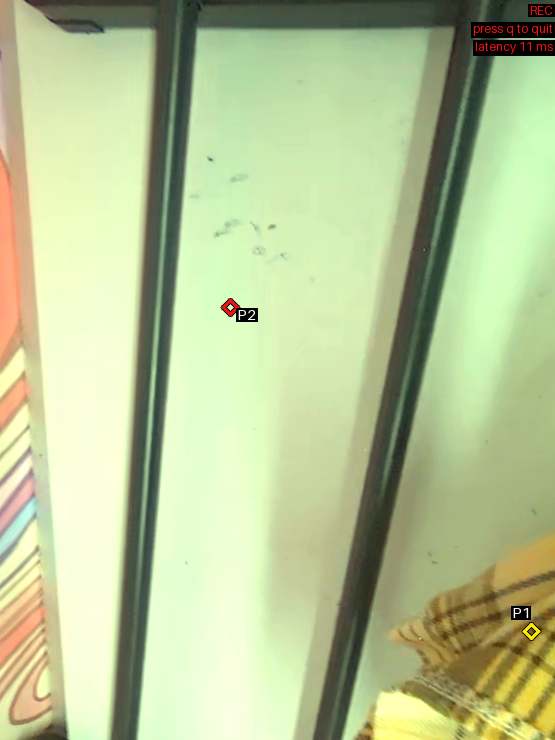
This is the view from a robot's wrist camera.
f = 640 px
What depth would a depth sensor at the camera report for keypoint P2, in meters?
0.441 meters
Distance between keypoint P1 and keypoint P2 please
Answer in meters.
0.293 meters
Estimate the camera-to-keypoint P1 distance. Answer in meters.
0.194 meters
